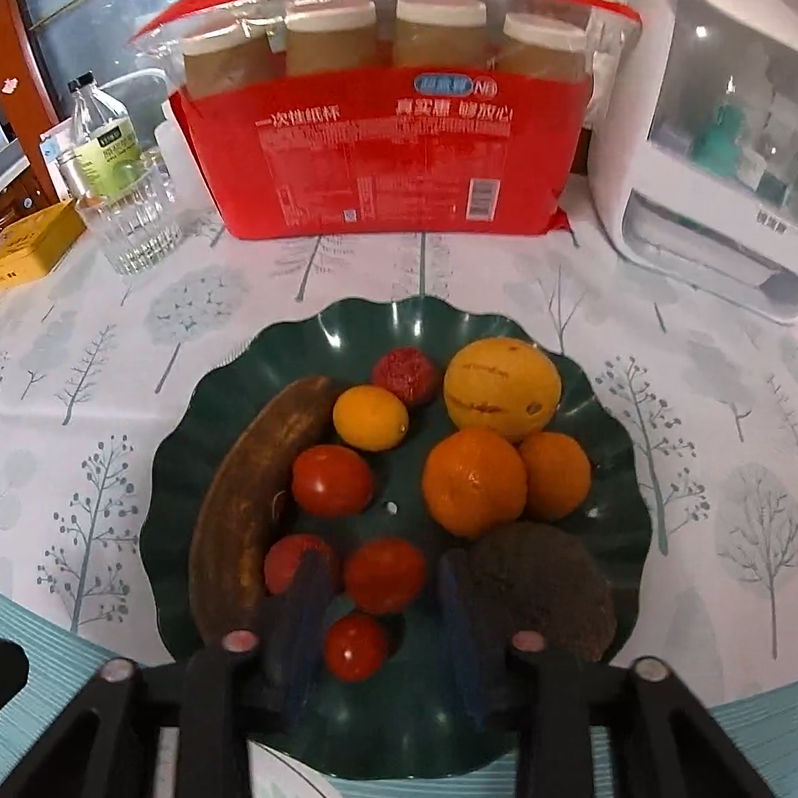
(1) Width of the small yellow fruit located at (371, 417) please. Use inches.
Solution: 1.4 inches.
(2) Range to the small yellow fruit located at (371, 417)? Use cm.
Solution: 18.7 centimetres.
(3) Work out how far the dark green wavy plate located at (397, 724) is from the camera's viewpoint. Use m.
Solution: 0.145 metres.
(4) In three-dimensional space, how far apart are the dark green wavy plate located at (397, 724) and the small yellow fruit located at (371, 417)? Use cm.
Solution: 13.4 centimetres.
